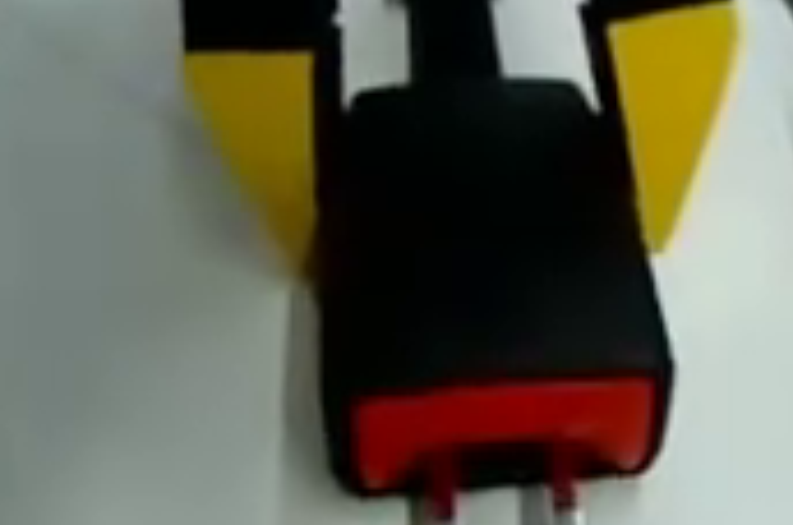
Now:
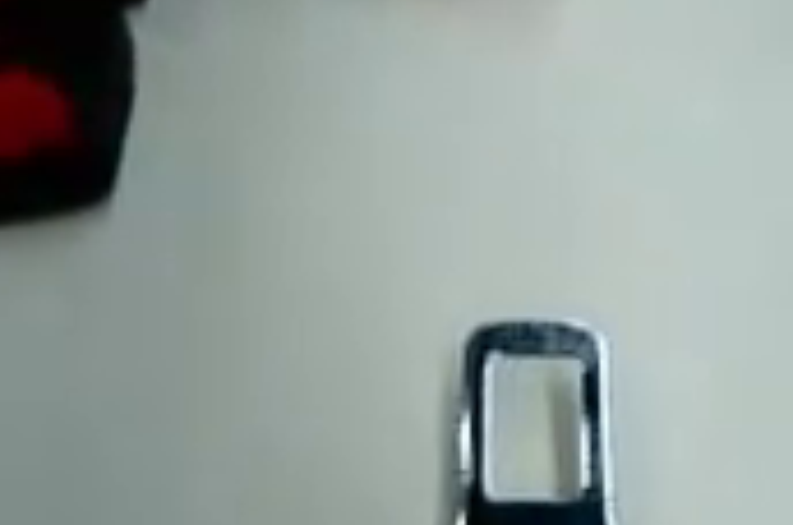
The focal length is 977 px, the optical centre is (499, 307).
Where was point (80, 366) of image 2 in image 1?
out of view
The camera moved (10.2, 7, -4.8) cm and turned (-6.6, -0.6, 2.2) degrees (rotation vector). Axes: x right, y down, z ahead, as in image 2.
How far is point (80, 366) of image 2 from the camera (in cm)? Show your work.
In image 1: out of view, so can't triangulate
Depth: about 16.3 cm
